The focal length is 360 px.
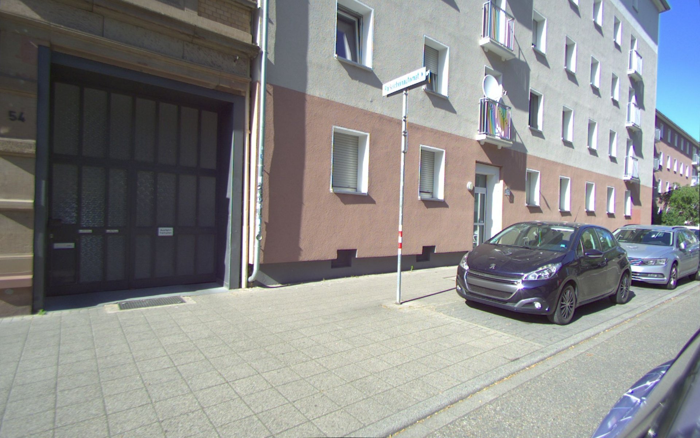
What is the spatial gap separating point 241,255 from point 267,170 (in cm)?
161

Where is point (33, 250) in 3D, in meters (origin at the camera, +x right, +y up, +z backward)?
(-4.24, -0.47, -4.93)

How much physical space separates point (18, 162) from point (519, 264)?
7018 millimetres

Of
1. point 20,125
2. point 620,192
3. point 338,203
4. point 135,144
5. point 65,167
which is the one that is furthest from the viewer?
point 620,192

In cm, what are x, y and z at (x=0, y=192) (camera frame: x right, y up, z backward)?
(-450, 27, -472)

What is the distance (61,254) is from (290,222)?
149 inches

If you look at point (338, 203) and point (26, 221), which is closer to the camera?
point (26, 221)

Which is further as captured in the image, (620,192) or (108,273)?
(620,192)

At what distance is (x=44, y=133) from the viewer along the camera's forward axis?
4937 mm

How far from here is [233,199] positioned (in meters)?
6.65

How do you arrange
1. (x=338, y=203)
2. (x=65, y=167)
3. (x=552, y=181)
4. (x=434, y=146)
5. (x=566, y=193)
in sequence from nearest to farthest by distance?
(x=65, y=167), (x=338, y=203), (x=434, y=146), (x=552, y=181), (x=566, y=193)

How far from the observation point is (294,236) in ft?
24.0

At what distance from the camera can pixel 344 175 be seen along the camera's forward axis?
27.8 feet

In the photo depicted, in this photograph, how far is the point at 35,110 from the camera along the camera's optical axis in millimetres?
4910

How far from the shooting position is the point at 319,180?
7.64m

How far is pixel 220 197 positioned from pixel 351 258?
10.6ft

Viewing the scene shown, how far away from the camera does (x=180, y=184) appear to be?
6836mm

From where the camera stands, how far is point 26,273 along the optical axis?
4.83 meters

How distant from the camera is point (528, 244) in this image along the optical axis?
5.96 m

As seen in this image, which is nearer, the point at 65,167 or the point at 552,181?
the point at 65,167

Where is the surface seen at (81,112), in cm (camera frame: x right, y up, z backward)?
(-427, 160, -586)

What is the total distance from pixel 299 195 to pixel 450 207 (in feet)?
16.3

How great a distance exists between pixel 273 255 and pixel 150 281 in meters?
2.21
